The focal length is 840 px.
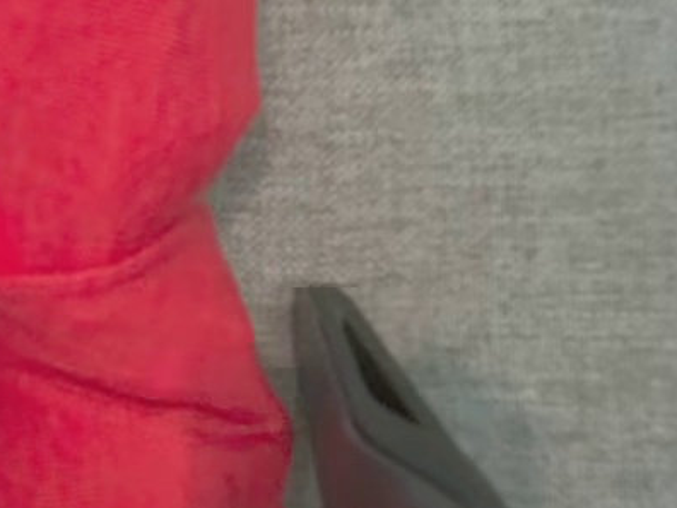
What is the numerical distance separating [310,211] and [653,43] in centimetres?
4.5

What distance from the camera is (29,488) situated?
8.9 cm

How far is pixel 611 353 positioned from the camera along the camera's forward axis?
0.105 metres

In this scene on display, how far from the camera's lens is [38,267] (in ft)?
0.306

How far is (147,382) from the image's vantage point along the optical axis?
0.092 meters

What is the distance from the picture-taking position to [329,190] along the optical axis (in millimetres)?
105

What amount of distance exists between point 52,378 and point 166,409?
0.014m

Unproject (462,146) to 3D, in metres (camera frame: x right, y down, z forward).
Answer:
(0.014, -0.013, 0.107)

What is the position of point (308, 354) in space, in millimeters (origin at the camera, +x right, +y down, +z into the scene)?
(-3, 11, 96)

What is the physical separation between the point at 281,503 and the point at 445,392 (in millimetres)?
22

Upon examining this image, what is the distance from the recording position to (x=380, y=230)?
0.342ft

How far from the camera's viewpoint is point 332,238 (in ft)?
0.340

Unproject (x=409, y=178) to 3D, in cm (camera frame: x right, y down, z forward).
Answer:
(0.8, -0.9, 10.6)

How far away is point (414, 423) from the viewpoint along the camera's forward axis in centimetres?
8.7

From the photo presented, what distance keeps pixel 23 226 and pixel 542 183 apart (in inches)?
2.38

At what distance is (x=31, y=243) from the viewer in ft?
0.306
